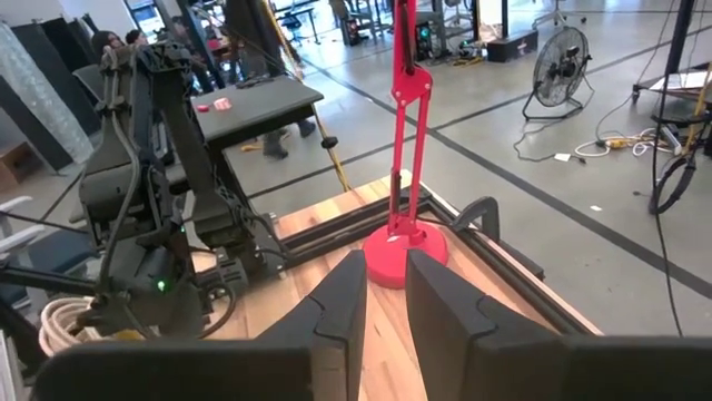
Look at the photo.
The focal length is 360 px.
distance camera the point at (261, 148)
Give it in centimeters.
359.4 cm

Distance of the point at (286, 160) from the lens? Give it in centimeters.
321.3 cm

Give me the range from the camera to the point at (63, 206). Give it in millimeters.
3550 mm

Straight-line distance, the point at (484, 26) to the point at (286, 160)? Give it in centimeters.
308.6 cm

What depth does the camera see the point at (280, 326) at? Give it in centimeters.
6.1 cm

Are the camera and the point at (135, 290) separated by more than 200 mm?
yes

